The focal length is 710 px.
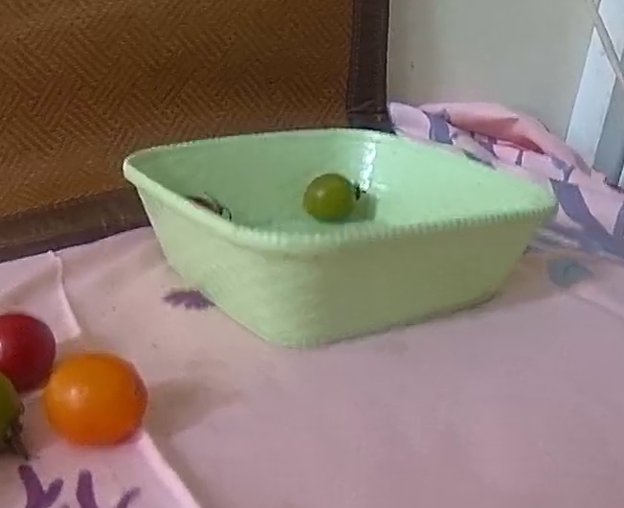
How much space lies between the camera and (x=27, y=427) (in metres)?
0.230

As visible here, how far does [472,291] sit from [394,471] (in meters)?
0.126

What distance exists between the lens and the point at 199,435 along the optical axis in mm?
230

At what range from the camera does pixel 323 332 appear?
0.929 feet

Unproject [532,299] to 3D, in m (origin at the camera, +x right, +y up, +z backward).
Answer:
(0.109, -0.021, -0.343)

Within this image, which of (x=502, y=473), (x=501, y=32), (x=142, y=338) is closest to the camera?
(x=502, y=473)

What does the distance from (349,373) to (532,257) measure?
0.569ft

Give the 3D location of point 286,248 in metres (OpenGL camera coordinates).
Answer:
(-0.009, 0.002, -0.248)

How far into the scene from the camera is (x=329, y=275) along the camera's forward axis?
0.864 feet

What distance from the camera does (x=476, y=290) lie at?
0.325m

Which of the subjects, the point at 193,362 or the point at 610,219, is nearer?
the point at 193,362

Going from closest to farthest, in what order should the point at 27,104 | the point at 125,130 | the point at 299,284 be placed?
the point at 299,284 → the point at 27,104 → the point at 125,130

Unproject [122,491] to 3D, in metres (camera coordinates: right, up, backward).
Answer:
(-0.060, -0.067, -0.203)

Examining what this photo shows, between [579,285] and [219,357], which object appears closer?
[219,357]

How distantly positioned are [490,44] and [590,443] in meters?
0.463

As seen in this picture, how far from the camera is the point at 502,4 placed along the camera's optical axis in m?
0.604

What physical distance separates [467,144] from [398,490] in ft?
1.332

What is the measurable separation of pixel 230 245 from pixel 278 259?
0.022 meters

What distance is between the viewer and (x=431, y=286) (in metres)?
0.300

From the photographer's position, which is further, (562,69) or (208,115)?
(562,69)

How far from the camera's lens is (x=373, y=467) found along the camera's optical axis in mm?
220

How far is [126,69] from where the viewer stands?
459mm

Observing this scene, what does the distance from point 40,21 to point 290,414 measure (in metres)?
0.322
